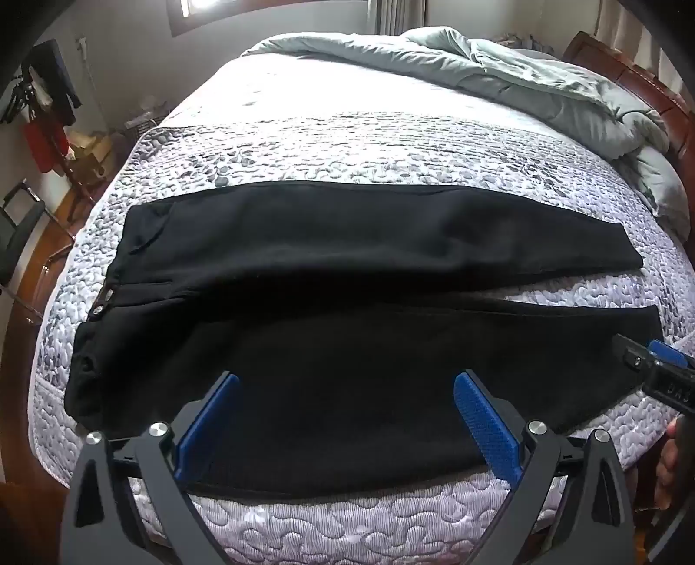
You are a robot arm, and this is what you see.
From where the picture was taken, the bed near (348, 144) is about 416 millimetres away.
From where the picture was taken, the pants near (330, 270) is about 245 millimetres away.
Depth-wise, of the point at (177, 113) and the point at (431, 144), the nearer is the point at (431, 144).
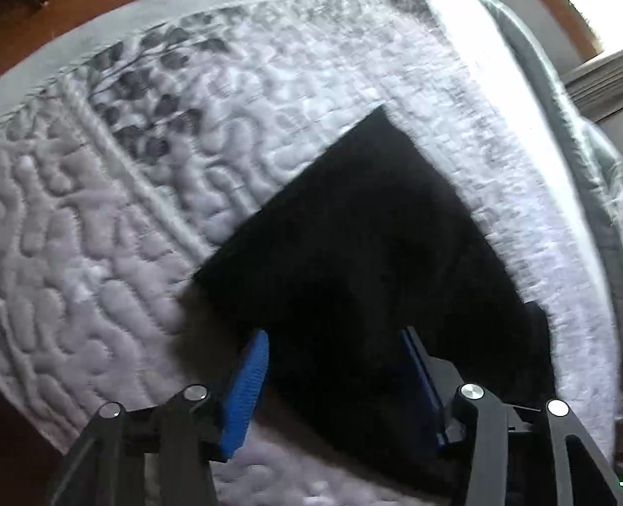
From where the picture was taken, the point at (472, 89) is about 413 millimetres away.
From where the picture was taken, the point at (131, 184) is about 130 millimetres away.
Depth-wise, of the point at (351, 13) and the point at (203, 120), the nearer is the point at (203, 120).
